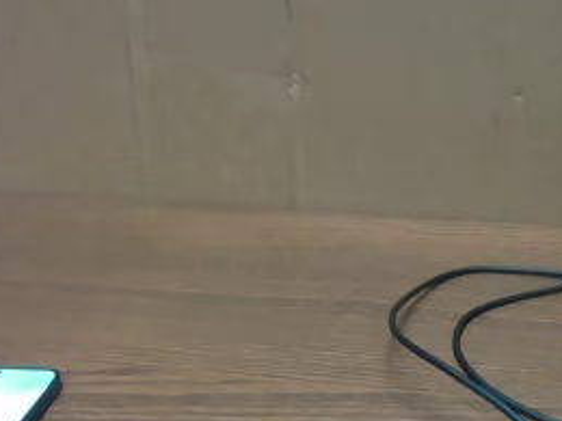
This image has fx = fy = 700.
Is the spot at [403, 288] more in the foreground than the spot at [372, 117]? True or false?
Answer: True
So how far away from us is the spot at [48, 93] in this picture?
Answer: 691 mm
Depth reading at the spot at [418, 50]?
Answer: 579 mm
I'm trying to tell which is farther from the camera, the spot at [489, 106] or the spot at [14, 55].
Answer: The spot at [14, 55]
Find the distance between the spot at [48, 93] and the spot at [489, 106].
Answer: 402 mm
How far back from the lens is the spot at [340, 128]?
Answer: 621 mm
